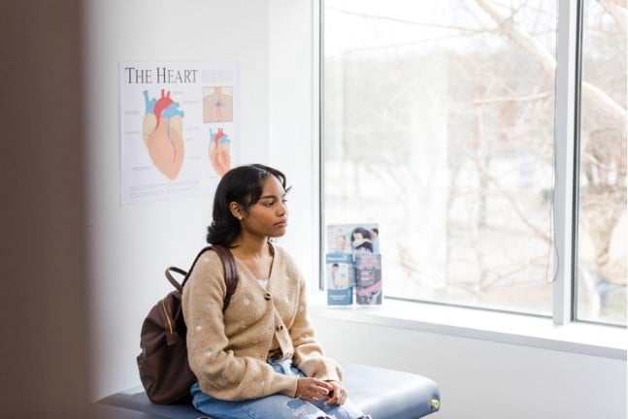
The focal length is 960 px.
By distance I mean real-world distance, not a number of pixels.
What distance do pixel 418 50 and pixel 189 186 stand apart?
966 millimetres

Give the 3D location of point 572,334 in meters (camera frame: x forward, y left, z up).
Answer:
(2.98, -0.80, -0.39)

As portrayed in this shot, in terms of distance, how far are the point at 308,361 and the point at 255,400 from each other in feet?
0.74

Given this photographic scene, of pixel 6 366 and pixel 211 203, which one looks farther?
pixel 211 203

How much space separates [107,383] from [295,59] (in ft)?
4.42

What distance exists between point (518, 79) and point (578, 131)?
0.26 m

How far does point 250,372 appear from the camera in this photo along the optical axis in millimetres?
2365

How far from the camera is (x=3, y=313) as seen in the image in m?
1.58

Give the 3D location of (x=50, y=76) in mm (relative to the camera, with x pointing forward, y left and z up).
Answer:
(1488, 408, 207)

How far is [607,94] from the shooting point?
299 cm

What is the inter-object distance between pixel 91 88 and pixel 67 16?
1307 millimetres

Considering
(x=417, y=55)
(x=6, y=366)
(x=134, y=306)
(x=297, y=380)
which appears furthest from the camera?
(x=417, y=55)

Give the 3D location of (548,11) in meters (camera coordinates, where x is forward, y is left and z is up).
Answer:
(3.09, -0.76, 0.64)

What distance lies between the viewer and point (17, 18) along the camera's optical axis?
1478 millimetres

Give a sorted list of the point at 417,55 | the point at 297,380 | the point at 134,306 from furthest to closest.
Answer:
the point at 417,55
the point at 134,306
the point at 297,380

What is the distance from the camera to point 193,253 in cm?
304

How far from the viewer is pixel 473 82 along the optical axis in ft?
10.6

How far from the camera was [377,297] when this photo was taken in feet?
11.0

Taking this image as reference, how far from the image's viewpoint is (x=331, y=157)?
11.8 ft

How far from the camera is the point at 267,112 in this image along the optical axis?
3344 mm

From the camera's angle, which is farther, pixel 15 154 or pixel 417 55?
pixel 417 55

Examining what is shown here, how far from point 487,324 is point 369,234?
529 mm

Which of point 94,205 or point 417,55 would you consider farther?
point 417,55
